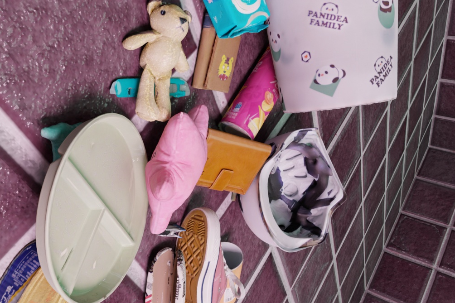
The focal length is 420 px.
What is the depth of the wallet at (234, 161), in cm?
71.4
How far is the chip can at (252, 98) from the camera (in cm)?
76.5
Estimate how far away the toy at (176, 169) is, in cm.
58.4
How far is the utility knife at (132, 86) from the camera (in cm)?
57.8
